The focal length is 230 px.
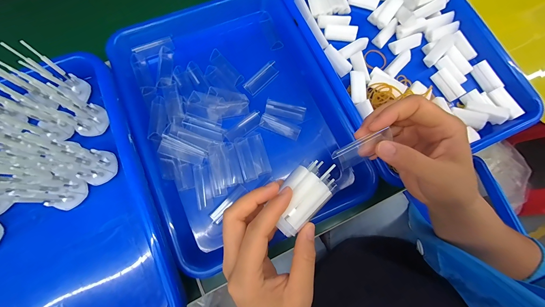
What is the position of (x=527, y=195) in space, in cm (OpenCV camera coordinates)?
(99.2, 16.2, 89.5)

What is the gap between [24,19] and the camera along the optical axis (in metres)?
1.447

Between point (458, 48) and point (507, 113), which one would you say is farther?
point (458, 48)

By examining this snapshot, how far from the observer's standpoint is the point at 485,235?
0.233 m

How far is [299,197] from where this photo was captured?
199 mm

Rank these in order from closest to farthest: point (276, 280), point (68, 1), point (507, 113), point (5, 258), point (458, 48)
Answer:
1. point (276, 280)
2. point (5, 258)
3. point (507, 113)
4. point (458, 48)
5. point (68, 1)

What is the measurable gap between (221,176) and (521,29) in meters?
0.693

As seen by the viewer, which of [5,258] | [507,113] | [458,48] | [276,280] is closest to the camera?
[276,280]

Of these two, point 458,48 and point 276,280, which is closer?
point 276,280

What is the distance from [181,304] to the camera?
0.736 feet

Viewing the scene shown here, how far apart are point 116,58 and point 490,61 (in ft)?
1.691

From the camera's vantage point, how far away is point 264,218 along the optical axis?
17.7cm

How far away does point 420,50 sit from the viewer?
342 millimetres

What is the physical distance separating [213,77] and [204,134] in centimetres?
8.5

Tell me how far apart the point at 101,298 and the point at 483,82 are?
0.546 meters

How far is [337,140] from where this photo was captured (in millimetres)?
303

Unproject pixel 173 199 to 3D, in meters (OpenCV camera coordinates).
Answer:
(-0.117, 0.055, 0.272)

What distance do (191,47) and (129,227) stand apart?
25.5 cm

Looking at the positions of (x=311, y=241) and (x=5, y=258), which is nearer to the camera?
(x=311, y=241)

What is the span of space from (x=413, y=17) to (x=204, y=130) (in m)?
0.330

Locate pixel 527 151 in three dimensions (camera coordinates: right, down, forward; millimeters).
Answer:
(1301, -9, 1172)

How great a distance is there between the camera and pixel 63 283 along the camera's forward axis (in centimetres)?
23.8

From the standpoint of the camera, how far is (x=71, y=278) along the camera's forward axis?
24.0 centimetres
